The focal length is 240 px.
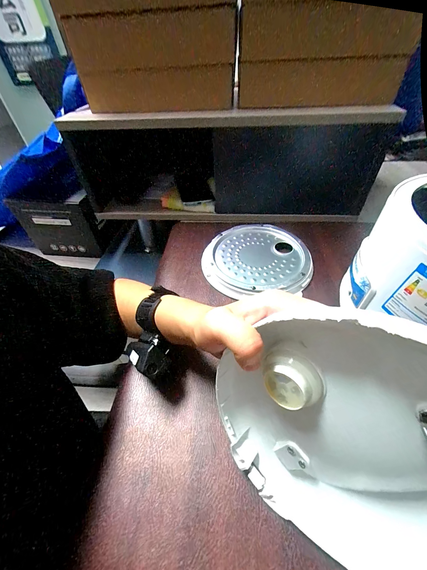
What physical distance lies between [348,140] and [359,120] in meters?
0.032

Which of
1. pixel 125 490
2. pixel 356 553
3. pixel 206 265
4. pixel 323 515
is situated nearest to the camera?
pixel 356 553

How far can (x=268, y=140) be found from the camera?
1.466ft

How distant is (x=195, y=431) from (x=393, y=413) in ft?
0.651

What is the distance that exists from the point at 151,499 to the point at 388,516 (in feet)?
0.657

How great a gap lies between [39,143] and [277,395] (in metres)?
0.724

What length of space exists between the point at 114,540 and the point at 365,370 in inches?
10.17

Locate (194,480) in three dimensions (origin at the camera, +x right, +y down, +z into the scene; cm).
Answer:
(-1.9, 19.6, 23.6)

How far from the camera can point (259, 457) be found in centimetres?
23.3

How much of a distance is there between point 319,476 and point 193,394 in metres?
0.148

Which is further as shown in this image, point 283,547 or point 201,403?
point 201,403

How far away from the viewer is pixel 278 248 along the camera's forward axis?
45.6cm

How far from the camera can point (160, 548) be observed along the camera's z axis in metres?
0.205

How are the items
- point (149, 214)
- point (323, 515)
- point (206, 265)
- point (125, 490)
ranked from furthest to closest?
point (149, 214) → point (206, 265) → point (125, 490) → point (323, 515)

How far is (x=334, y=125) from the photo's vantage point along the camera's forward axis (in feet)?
1.411

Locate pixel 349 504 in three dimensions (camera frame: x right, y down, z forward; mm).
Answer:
(112, 180, 194)

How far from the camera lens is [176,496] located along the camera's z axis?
0.229 meters

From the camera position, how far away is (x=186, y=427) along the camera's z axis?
0.881ft

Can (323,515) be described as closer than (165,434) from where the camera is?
Yes

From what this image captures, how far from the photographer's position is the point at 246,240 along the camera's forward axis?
0.477m

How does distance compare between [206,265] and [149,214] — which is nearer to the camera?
[206,265]

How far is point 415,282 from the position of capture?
211 mm

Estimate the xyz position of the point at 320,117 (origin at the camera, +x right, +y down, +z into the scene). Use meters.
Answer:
(0.191, -0.300, 0.423)
